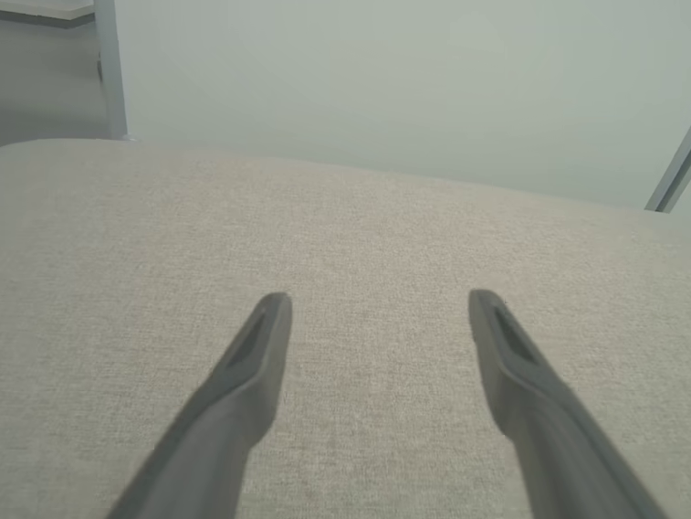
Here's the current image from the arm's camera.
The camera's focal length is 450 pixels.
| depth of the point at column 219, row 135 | 76.5 cm |
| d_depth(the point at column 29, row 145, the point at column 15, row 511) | 24.0 cm |
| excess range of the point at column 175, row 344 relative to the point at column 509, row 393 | 15.8 cm |
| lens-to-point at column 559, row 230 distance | 39.8 cm |
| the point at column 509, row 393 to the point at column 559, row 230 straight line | 36.8 cm |
